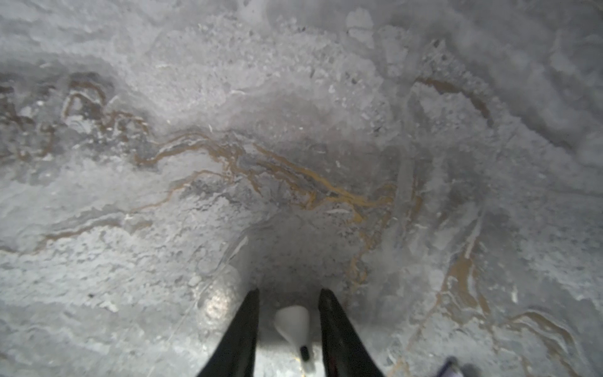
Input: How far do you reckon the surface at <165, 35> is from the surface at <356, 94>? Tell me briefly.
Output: Straight line: 87 mm.
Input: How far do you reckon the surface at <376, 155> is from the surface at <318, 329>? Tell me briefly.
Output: Straight line: 80 mm.
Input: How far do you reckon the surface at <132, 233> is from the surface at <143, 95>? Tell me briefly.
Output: Straight line: 58 mm.
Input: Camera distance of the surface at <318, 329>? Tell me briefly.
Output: Approximately 99 mm.
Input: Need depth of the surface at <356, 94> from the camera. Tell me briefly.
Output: Its depth is about 93 mm.
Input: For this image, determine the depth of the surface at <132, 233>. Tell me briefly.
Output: The depth is 95 mm.
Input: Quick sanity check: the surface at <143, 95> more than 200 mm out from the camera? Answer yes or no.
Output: No.
